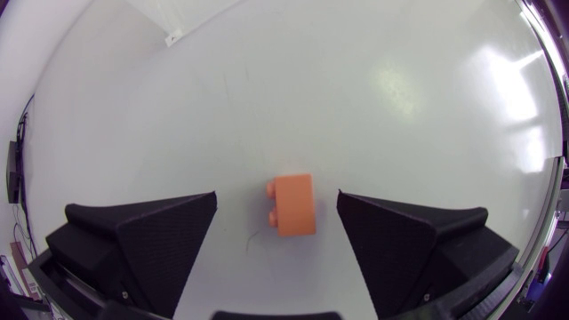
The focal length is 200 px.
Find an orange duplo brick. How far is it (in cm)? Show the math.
Position in the image: (289, 189)
Edges: (275, 206), (313, 203)
Span in pixels = √((313 − 275)² + (206 − 203)²) = 38 px
Actual span ≈ 1.9 cm
Depth = focal length × actual span / span in pixels = 200 × 1.9 / 38 = 10.0 cm
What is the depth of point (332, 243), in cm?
12.0
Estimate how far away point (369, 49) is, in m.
0.13
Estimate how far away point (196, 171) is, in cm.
13.6
